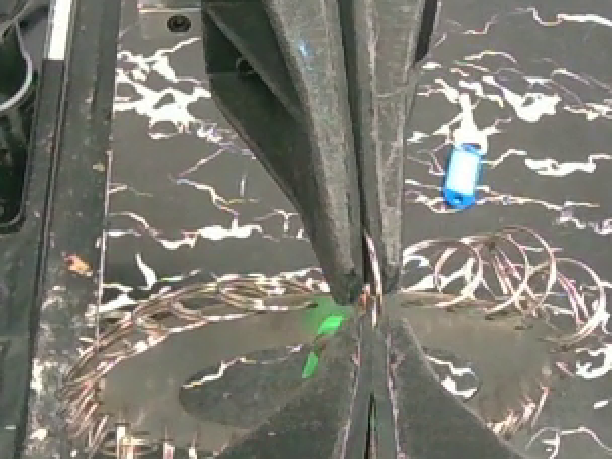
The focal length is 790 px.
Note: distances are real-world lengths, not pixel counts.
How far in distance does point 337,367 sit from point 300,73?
0.06 meters

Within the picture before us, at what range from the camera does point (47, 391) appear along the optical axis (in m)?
0.44

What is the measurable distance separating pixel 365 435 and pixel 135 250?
39.4cm

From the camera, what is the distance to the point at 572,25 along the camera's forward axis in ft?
1.99

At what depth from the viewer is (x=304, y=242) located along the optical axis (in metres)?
0.49

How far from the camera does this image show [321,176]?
0.15 metres

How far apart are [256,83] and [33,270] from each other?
12.17 inches

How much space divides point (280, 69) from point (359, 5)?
0.03 meters

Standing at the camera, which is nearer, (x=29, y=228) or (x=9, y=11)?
(x=9, y=11)

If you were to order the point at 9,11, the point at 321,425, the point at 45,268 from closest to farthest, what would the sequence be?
the point at 321,425 < the point at 9,11 < the point at 45,268

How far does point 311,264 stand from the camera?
18.85 inches

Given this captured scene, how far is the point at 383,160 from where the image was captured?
15.4cm

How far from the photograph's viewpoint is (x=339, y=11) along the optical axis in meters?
0.15

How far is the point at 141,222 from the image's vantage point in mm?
480

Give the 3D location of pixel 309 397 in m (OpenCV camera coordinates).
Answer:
(0.001, 0.022, 0.102)

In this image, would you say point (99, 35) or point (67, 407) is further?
point (99, 35)

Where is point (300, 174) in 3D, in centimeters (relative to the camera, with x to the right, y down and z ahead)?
(-0.1, -1.2, 17.6)
